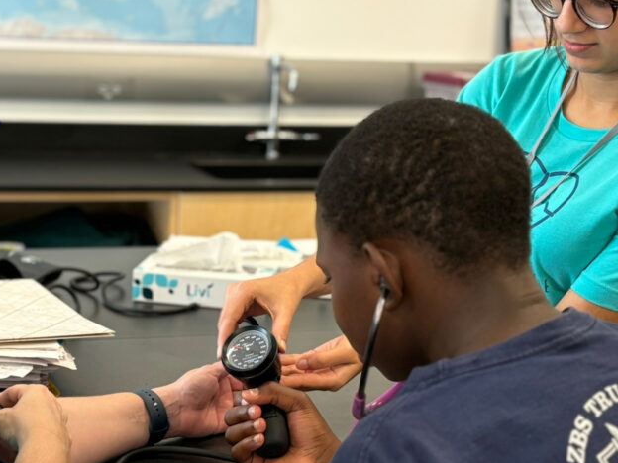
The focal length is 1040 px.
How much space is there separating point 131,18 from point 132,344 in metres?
2.07

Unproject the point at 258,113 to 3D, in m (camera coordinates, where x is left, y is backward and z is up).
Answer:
(0.18, -3.70, 0.42)

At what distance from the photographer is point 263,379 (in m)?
1.25

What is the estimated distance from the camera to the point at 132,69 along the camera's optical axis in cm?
345

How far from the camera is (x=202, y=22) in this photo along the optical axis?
3.54 m

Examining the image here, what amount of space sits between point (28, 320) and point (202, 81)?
85.6 inches

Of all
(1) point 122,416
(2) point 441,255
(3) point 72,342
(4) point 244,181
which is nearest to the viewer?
(2) point 441,255

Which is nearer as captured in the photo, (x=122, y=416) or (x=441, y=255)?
(x=441, y=255)

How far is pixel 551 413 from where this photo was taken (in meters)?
0.85

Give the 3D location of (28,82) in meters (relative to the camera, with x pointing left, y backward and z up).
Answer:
(0.92, -3.36, 0.49)

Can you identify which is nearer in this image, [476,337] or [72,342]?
[476,337]

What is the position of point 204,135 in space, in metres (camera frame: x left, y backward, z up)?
(0.36, -3.60, 0.34)

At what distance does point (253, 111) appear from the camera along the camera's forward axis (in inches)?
145

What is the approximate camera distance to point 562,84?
1.65 metres

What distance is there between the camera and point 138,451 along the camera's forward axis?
1216mm

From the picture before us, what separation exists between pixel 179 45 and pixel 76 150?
51 centimetres

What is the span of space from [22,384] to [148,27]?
2399 millimetres

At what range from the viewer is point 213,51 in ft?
11.8

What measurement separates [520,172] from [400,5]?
9.53ft

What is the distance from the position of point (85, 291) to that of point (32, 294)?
25 cm

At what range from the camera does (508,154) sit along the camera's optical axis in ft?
3.08

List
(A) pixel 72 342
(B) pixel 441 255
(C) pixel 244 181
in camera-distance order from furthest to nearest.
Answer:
1. (C) pixel 244 181
2. (A) pixel 72 342
3. (B) pixel 441 255

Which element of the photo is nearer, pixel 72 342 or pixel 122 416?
pixel 122 416
